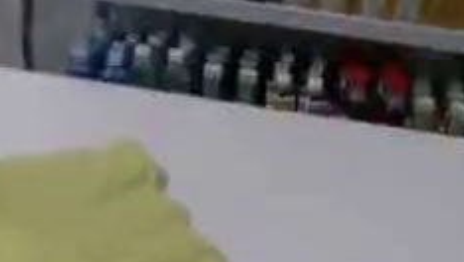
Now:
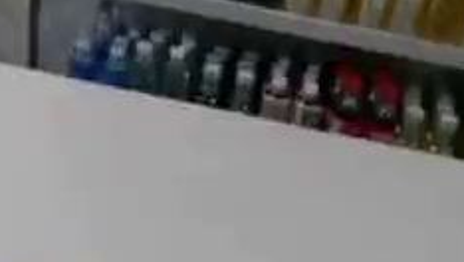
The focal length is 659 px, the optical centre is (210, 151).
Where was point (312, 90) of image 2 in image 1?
[317, 85]
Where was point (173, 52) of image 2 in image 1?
[172, 55]
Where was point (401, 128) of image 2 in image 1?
[411, 119]
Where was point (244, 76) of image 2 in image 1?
[247, 74]
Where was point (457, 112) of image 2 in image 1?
out of view
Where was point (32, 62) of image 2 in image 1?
[28, 72]
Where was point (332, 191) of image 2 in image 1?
[336, 179]
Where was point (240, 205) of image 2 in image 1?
[236, 198]
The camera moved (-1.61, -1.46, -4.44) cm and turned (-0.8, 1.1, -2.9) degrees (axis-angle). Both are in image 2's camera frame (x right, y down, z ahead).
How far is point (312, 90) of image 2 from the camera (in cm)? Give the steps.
Match in image 1: (317, 85)
Lens distortion: small
Corrected for the turn = (317, 85) rotated by (0.8, -1.1, 2.9) degrees = (308, 81)
Shift in y = 81 - 90 = -9 px, too small to triangulate
Depth ≈ 138.3 cm
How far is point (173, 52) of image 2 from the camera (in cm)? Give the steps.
Match in image 1: (172, 55)
Lens distortion: small
Corrected for the turn = (172, 55) rotated by (0.8, -1.1, 2.9) degrees = (164, 43)
Shift in x = 164 - 173 = -9 px, too small to triangulate
Depth ≈ 141.6 cm
